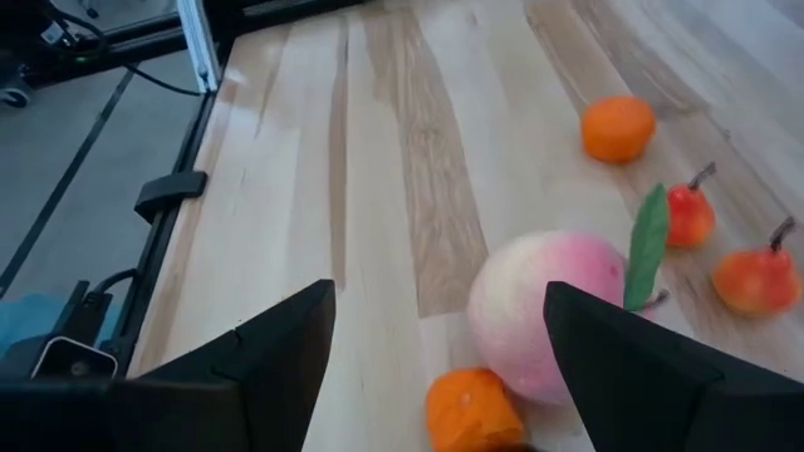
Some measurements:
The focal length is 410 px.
> If the camera pans steadily, which direction, right or left, keeps the orange fruit near x=618, y=119 in view the longest?
right
> From the camera's point of view, which way should the gripper move to reach the orange fruit near x=618, y=119, left or right?
right
> With y pointing up, when moving the mouse from the peach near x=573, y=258 to the orange fruit near x=618, y=119, is the vertical offset positive or negative?
positive
> In the camera image, which side of the peach, left or right, is the one farther from the gripper?
right
> Which way should the peach slide to get farther from the centre of the photo, right or left?
right
> Under the convention that brightness falls off with distance from the lens in a depth image, which object shows up more brightly, the orange fruit near x=618, y=119 or the peach?
the peach
